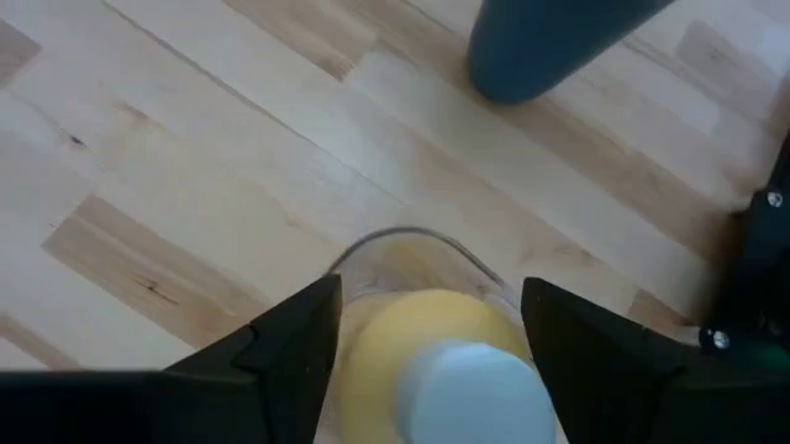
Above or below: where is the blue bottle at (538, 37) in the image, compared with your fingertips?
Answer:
Above.
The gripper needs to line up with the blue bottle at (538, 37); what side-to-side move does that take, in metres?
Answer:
0.059 metres to the right.
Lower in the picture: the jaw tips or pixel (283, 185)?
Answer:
The jaw tips.
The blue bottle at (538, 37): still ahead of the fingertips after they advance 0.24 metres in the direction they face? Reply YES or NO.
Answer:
NO.
